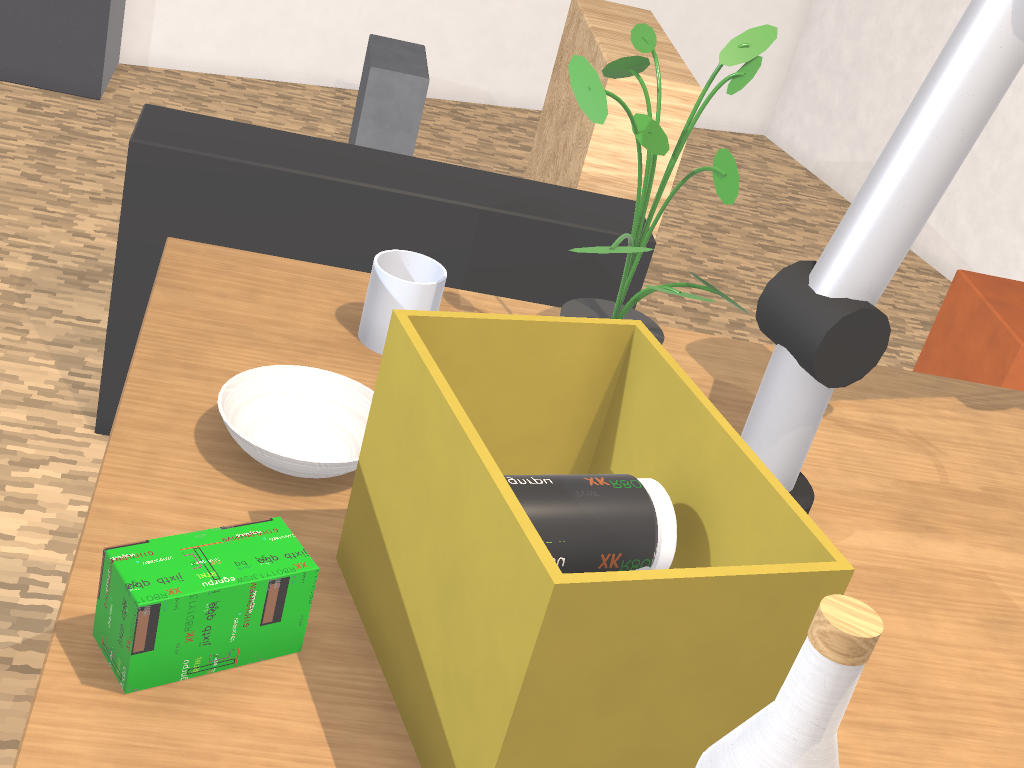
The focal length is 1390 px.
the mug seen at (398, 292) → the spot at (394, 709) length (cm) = 50.1
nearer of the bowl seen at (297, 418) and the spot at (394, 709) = spot at (394, 709)
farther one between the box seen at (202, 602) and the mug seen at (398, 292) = mug
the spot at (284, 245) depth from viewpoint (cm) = 230.5
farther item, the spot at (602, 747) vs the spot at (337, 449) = spot at (337, 449)
